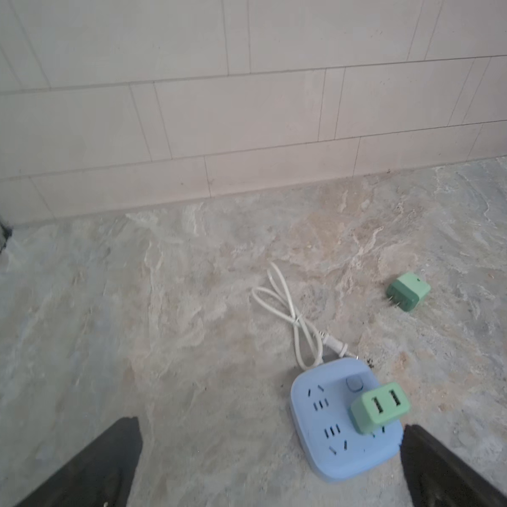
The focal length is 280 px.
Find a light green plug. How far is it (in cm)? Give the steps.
Location: (382, 404)
Endpoints: (353, 420), (404, 393)
Span in the image = √((404 - 353)² + (420 - 393)²) = 58 px
True span ≈ 5.3 cm
Depth = focal length × true span / span in the image = 280 × 5.3 / 58 = 25.6 cm
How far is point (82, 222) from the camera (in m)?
0.531
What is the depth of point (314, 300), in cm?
41.6
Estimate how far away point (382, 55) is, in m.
0.510
